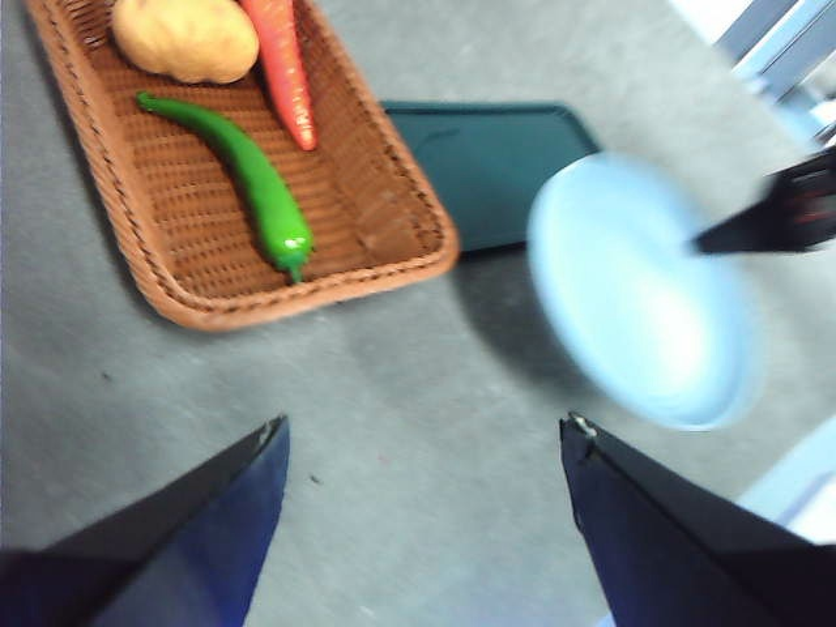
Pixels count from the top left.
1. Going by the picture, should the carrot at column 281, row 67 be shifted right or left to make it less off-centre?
right
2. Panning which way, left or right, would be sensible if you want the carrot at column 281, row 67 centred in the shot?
left
